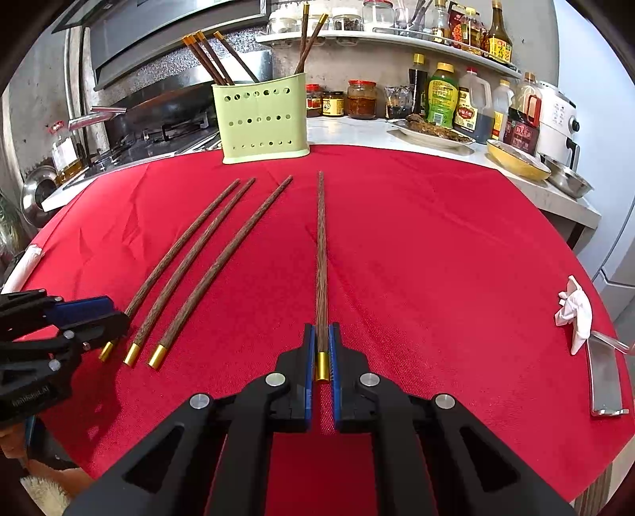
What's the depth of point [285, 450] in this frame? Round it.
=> 9 centimeters.
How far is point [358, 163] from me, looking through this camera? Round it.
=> Around 33 centimeters.
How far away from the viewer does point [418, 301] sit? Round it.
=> Depth: 15 centimeters.
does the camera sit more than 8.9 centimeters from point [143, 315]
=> yes
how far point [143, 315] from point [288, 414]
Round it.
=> 15 centimeters or so.
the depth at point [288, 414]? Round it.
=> Roughly 6 centimeters from the viewpoint.
